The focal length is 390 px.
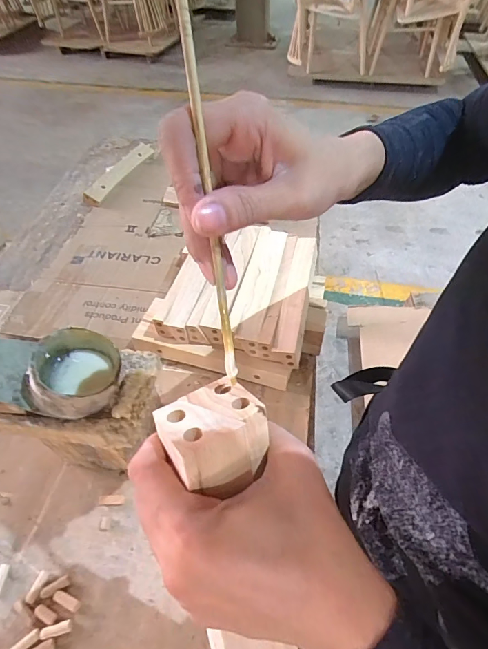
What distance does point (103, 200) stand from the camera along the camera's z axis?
2.902ft

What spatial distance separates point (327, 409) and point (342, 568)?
1266mm

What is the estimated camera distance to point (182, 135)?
0.575 feet

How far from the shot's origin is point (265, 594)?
179 mm

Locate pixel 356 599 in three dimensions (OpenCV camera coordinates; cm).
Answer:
(5.0, 12.2, 17.6)

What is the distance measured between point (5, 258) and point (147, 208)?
0.993ft

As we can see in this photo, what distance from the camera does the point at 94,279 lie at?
0.744 m

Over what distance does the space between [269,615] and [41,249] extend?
0.813 metres

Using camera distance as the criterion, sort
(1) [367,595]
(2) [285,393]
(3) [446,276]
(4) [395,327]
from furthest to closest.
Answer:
(3) [446,276], (4) [395,327], (2) [285,393], (1) [367,595]

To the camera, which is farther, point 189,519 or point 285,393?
point 285,393

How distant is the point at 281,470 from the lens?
0.660 ft

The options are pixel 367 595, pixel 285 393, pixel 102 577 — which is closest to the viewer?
pixel 367 595

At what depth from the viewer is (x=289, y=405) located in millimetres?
573

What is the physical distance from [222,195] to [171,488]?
143 mm

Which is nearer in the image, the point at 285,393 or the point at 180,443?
the point at 180,443

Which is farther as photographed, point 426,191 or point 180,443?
point 426,191

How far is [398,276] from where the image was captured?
5.873ft

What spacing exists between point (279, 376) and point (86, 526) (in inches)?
12.17

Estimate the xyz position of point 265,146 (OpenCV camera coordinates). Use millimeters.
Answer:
(11, -93, 197)

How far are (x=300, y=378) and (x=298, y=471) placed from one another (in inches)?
15.88

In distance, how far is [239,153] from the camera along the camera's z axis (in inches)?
7.89

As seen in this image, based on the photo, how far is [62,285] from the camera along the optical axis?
0.734m

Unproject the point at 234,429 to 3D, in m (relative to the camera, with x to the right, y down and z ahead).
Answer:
(-0.005, 0.052, 0.196)
